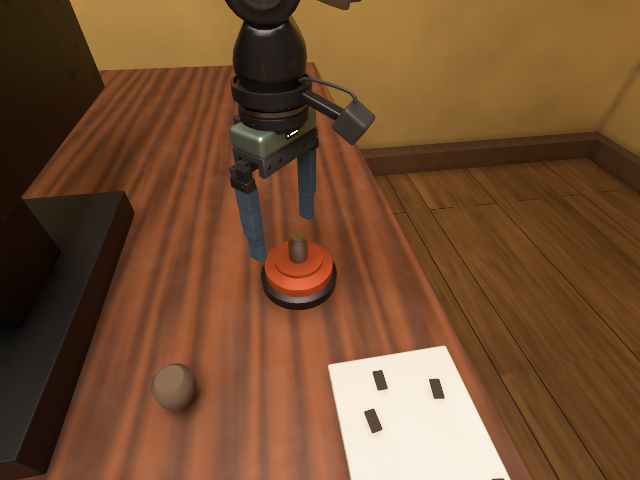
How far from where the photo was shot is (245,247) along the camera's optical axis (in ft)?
1.799

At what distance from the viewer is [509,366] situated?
3.820ft

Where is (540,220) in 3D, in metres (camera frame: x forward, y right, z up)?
(1.735, 1.132, 0.100)

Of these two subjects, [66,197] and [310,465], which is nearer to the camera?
[310,465]

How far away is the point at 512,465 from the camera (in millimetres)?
335

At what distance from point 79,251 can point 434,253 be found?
138.4 centimetres

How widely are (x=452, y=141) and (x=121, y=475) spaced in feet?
7.080

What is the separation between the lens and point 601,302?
1.367 meters

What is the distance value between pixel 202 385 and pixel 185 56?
1.551m

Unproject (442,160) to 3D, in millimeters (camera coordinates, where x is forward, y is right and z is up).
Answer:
(2013, 730, 474)

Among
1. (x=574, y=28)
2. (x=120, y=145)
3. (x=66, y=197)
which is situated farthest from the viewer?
(x=574, y=28)

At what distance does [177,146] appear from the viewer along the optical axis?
30.80 inches

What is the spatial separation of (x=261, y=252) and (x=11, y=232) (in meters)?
0.283

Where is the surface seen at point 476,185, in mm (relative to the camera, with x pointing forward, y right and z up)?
(1954, 905, 315)

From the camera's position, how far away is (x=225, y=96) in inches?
39.43

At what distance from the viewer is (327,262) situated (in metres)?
0.475

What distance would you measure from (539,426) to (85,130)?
4.964 feet

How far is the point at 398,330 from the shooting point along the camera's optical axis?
17.42 inches

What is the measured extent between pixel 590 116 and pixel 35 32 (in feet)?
8.840

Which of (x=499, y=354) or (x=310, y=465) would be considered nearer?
(x=310, y=465)

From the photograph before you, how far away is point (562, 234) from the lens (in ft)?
5.446

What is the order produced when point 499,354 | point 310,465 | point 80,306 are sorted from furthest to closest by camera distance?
point 499,354 > point 80,306 > point 310,465

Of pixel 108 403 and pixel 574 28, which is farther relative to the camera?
pixel 574 28
